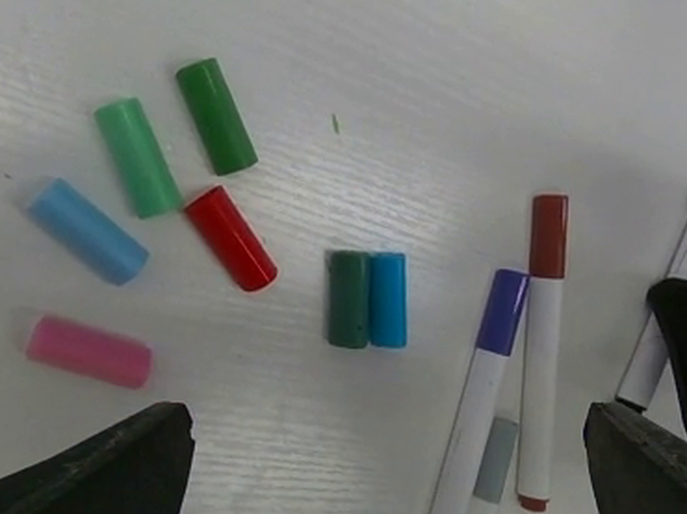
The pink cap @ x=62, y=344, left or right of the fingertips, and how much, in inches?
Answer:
3.5 in to the left
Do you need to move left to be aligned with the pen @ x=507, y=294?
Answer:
nope
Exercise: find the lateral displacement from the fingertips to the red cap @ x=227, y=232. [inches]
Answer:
1.9 in to the left
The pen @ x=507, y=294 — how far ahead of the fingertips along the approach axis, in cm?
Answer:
about 9.3 cm
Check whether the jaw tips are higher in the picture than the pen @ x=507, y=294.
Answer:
nope
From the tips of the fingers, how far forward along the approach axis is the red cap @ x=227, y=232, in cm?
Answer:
about 7.1 cm
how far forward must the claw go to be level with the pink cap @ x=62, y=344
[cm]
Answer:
about 3.8 cm
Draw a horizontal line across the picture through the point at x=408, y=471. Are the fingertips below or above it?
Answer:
above
